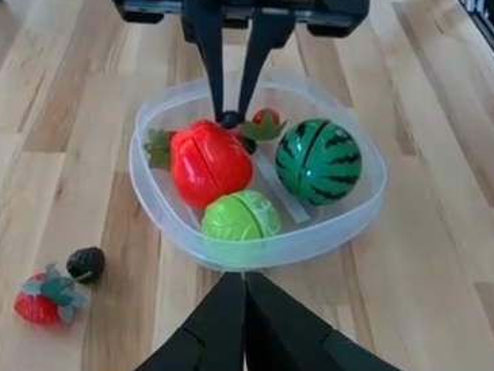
Prompt: Suppose the wrist-camera picture is spun 180 degrees. Of the striped melon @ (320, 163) or the dark berry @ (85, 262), which ends up closer to the image's bottom?
A. the striped melon
B. the dark berry
Response: A.

Prompt: If a lidar swept both from the same distance, which of the dark berry or the striped melon would it hit with fewer beams?
A. the striped melon
B. the dark berry
Response: B.

Prompt: Starting your eye at the striped melon in the image and moving it to the dark berry, does your gaze move right or left?
A. left
B. right
Response: A.

Prompt: If this shot were displayed mirrored, like a selfie preview, is the striped melon on the right or left of the dark berry?
A. left
B. right
Response: A.

Prompt: If a gripper carried one of them right in front of its camera, which would leave less of the scene visible, the striped melon or the dark berry?
A. the striped melon
B. the dark berry
Response: A.

